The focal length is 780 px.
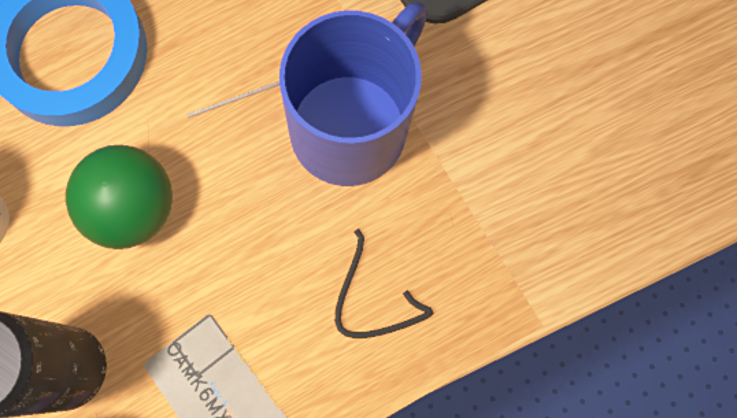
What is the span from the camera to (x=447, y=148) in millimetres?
535

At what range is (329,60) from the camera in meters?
0.504

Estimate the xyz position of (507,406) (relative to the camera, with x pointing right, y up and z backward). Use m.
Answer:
(0.231, -0.330, -1.348)

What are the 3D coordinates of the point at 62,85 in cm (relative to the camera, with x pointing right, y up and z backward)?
(-21.7, 8.7, -53.3)

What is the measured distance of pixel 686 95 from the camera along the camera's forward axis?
549 millimetres

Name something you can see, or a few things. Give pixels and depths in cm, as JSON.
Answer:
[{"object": "can", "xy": [11, 366], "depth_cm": 36.3}, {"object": "mug", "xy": [352, 92], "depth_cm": 53.6}, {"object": "ball", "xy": [118, 196], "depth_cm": 45.2}]

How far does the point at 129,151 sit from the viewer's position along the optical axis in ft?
1.541

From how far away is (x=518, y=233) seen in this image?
0.524 metres

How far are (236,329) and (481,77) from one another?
0.240 m

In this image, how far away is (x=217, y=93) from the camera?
53.6cm

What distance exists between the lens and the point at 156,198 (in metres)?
0.467

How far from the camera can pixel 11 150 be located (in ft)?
1.713
